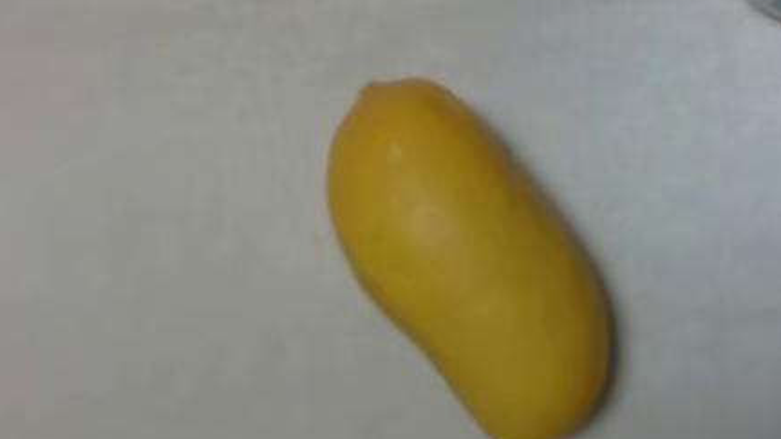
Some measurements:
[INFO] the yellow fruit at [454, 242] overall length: 4.6 inches
